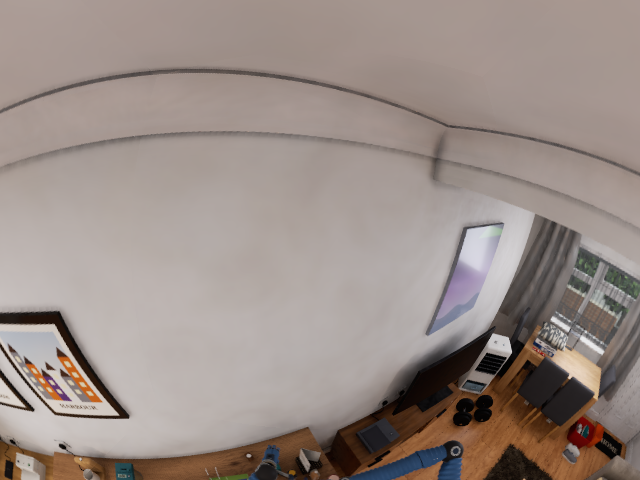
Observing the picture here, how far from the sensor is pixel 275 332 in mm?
714

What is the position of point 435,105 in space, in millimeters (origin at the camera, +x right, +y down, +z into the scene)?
(244, -284, 414)

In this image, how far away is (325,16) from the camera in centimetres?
15.2

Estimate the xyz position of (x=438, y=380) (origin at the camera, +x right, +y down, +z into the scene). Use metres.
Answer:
(0.885, 1.050, 1.439)

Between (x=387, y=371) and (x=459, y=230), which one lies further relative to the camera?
(x=387, y=371)

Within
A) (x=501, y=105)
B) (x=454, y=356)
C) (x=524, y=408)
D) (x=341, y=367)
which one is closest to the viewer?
(x=501, y=105)

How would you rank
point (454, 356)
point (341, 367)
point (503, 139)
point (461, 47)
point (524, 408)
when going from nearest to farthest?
1. point (461, 47)
2. point (503, 139)
3. point (341, 367)
4. point (454, 356)
5. point (524, 408)

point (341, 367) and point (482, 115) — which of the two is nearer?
point (482, 115)

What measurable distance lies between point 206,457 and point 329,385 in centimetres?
83.1

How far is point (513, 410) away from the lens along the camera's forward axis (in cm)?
168.6

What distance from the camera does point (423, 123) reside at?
0.597 metres

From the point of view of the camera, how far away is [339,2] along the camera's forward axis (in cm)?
12.6

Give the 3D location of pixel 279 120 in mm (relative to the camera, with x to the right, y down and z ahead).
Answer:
(-88, -260, 476)

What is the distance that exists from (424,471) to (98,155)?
9.159 feet

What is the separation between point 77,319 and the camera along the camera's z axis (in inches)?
15.20

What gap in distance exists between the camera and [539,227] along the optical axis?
2200 mm

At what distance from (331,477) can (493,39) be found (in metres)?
1.499

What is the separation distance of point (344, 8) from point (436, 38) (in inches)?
3.65

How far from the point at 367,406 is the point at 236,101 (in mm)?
1816

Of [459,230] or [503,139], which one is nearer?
[503,139]

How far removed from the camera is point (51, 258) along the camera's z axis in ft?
1.030

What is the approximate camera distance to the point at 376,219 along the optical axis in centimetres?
73.0

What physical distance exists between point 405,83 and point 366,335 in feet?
3.031
